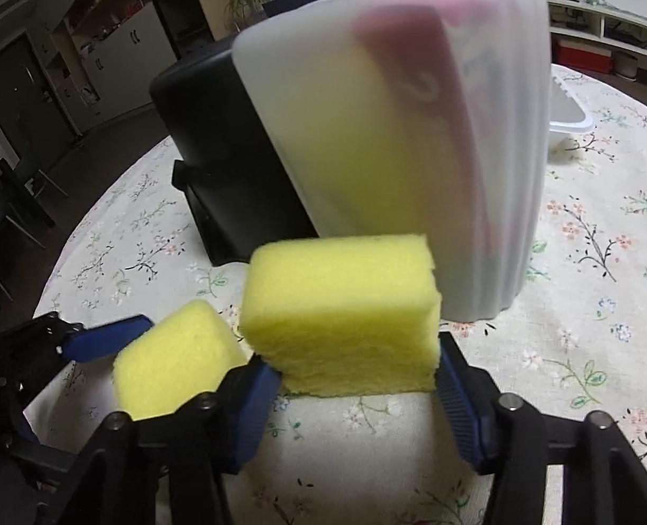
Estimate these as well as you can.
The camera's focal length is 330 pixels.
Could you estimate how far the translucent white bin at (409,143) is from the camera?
77 mm.
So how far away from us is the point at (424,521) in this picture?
83 mm.
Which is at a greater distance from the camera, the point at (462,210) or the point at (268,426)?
The point at (268,426).
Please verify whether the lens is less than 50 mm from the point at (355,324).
No.
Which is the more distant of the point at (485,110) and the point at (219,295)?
The point at (219,295).
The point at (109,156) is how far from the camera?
2152 mm.
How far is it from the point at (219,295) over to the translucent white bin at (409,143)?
138 mm.
